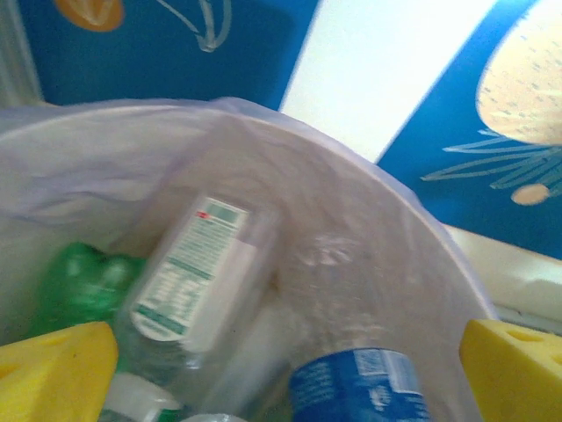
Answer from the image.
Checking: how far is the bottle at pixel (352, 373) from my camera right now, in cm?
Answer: Roughly 15.0 centimeters.
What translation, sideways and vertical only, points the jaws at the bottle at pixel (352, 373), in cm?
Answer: 2.9 centimeters to the right, 5.7 centimeters down.
